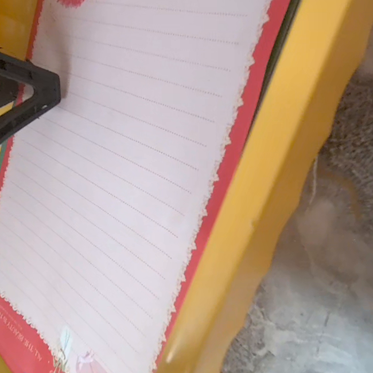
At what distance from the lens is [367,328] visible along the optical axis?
0.128 metres

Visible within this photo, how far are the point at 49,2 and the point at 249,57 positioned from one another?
5.70 inches

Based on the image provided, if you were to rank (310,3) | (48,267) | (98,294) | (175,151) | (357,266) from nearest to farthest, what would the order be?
(310,3), (357,266), (175,151), (98,294), (48,267)

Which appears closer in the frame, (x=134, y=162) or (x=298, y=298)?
(x=298, y=298)

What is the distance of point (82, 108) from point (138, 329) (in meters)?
0.110

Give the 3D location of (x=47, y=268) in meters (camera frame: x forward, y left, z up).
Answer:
(0.213, 0.082, -0.044)

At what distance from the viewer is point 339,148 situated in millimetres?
136

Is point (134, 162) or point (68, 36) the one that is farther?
point (68, 36)

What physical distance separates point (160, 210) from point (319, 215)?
2.55 inches

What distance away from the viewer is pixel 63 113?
8.37 inches

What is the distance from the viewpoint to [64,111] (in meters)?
0.213

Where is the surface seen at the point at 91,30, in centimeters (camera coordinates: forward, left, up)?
(20.3, 5.2, 7.7)

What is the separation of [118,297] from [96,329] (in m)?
0.023

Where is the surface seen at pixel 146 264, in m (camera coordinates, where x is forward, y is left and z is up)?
(0.172, 0.019, -0.033)

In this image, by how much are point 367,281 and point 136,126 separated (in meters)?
0.110

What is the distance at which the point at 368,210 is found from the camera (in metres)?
0.130

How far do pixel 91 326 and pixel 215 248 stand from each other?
5.34 inches

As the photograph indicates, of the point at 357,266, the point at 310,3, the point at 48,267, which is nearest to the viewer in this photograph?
the point at 310,3

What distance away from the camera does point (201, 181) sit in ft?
0.518

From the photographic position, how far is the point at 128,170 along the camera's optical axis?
0.182 m

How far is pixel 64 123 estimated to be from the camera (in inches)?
8.36

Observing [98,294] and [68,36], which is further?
[68,36]

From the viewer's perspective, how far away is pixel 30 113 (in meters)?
0.192
